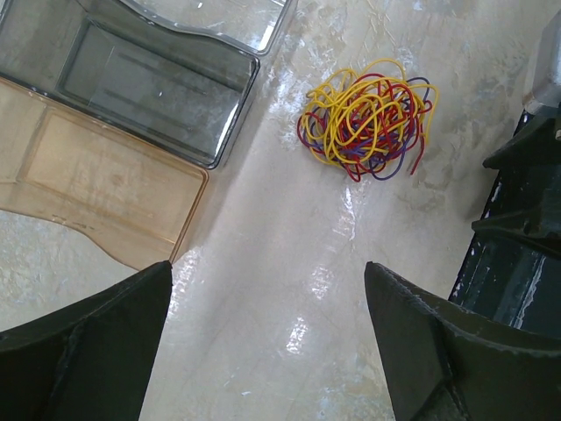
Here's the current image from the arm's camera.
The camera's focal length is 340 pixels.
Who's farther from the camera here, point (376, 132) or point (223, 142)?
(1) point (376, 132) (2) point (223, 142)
2
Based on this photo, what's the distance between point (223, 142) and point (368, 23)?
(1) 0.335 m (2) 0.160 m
2
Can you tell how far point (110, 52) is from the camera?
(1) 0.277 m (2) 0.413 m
1
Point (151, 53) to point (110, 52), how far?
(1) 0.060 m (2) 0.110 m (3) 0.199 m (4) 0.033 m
4
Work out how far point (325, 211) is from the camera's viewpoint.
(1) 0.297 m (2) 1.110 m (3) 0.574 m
1
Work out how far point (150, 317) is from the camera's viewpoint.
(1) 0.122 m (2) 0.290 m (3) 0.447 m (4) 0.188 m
1
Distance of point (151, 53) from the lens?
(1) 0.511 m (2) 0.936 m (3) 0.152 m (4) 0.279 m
4
